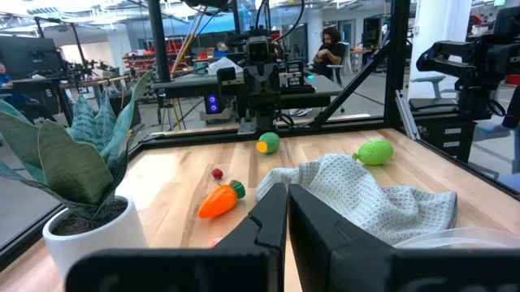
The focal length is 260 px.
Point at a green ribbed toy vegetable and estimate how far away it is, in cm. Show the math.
Pixel: (374, 153)
Endpoints: (372, 141), (372, 165)
Apparent size = 165 - 141 = 24 px
Actual size ~ 6.3 cm
Depth = focal length * actual size / apparent size = 260 * 6.3 / 24 = 68.2 cm
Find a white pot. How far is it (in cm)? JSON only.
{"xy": [119, 234], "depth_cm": 36.8}
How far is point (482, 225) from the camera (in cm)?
44.4
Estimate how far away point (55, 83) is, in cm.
372.6
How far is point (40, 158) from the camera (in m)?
0.26
